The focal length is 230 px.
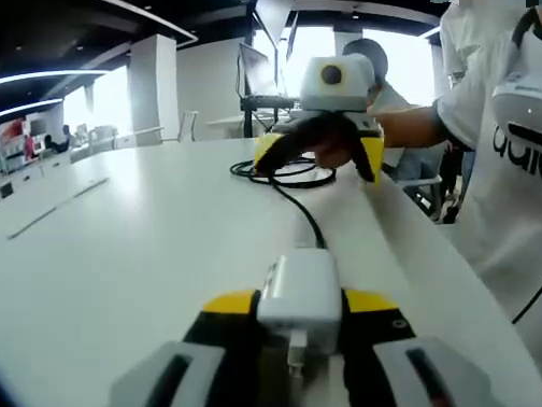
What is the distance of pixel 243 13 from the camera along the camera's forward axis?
10.783 feet

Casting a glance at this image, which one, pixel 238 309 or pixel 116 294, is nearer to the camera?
pixel 238 309

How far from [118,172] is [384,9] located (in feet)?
15.814

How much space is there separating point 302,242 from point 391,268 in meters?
0.078

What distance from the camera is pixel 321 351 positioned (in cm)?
8.4

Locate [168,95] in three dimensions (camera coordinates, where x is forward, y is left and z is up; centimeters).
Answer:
(399.8, 220.7, 218.1)

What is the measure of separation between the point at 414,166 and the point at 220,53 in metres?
5.204

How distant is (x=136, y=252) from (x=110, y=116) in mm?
6120

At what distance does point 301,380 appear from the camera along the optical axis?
0.083m

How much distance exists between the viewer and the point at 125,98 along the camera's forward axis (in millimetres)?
4200

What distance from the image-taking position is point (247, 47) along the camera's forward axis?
80.2 cm

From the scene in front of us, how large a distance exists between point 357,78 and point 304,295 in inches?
9.12

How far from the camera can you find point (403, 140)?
0.361 meters

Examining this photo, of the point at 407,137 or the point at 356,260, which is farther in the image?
the point at 407,137

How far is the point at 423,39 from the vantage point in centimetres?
339.5

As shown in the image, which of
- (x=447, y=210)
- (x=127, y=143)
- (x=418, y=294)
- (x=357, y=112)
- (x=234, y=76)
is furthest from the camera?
(x=234, y=76)

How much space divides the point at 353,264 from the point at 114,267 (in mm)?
203

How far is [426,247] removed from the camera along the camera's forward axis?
0.161 meters

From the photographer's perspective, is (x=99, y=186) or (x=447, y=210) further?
(x=447, y=210)

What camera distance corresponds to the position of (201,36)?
4115 millimetres

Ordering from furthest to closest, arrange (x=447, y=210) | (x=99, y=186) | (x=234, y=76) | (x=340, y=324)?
(x=234, y=76), (x=447, y=210), (x=99, y=186), (x=340, y=324)

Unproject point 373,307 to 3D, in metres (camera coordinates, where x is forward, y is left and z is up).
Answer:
(0.083, -0.043, -0.046)

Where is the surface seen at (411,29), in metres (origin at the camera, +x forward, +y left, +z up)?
(3.189, -3.050, 3.857)
